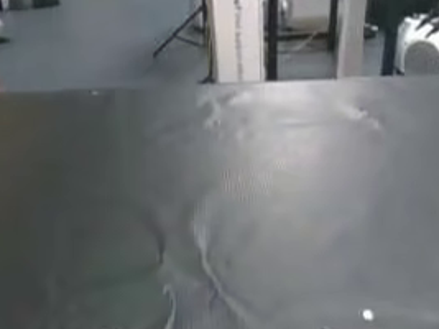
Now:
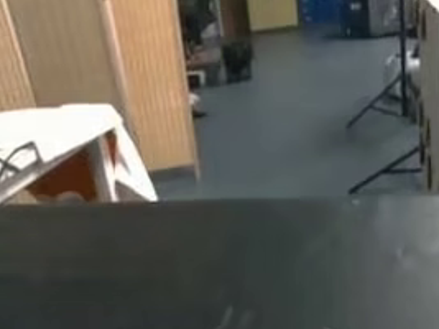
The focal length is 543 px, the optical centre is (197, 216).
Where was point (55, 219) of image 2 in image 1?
out of view
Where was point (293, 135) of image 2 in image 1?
[99, 63]
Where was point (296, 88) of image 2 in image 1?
[105, 15]
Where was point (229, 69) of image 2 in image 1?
out of view
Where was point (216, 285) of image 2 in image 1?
out of view
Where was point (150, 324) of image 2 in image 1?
out of view
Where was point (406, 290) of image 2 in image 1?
[114, 161]
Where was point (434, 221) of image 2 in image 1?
[157, 106]
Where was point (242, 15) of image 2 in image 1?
out of view
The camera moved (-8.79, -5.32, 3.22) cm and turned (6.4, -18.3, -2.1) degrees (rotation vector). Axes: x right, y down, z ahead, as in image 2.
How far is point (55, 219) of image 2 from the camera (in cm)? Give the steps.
In image 1: out of view, so can't triangulate
Estimated depth ≈ 70.7 cm
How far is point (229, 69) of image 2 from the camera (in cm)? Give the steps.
In image 1: out of view, so can't triangulate
Estimated depth ≈ 519.4 cm
